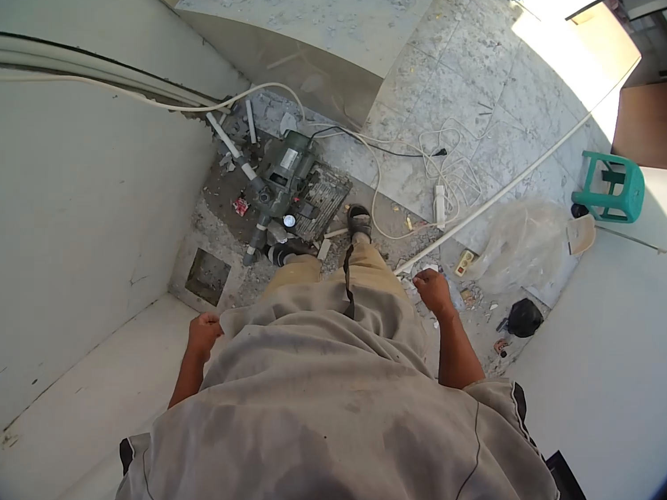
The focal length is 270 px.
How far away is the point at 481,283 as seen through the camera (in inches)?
51.14

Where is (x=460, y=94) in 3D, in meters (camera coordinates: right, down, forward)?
(0.656, -0.779, 1.116)

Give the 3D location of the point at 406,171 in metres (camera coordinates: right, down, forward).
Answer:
(0.350, -0.372, 1.242)

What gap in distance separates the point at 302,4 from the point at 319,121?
775 millimetres

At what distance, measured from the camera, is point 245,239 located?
1360 millimetres

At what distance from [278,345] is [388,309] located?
207mm

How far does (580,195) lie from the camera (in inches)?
45.99

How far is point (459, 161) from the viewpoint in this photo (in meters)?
1.199

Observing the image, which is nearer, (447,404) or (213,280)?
(447,404)

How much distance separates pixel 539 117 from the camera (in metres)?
1.099

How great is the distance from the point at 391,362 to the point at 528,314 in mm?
1498

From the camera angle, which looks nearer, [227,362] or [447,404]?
[447,404]

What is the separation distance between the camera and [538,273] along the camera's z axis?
119.4cm

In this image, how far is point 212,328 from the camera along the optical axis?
55.5 cm

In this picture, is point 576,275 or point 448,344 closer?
point 448,344

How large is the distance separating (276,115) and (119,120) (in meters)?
0.759

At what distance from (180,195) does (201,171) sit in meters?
0.166

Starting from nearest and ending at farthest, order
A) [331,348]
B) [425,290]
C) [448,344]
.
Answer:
[331,348]
[448,344]
[425,290]

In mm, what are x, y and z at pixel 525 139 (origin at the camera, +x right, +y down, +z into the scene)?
(1074, -590, 1147)

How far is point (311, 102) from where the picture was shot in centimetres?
114.8

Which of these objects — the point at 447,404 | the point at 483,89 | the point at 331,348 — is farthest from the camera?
the point at 483,89

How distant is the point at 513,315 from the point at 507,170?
2.745 ft

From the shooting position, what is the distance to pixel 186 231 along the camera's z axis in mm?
1352
